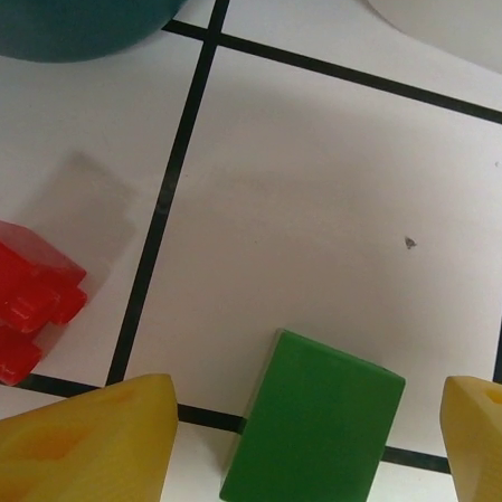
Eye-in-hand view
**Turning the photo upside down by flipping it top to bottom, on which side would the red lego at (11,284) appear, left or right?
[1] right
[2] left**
2

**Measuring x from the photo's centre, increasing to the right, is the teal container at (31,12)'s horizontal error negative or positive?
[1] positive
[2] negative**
2

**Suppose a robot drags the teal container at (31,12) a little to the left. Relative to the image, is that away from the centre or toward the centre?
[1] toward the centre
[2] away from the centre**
2

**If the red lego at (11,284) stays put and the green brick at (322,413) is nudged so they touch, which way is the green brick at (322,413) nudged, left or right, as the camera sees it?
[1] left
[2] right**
1

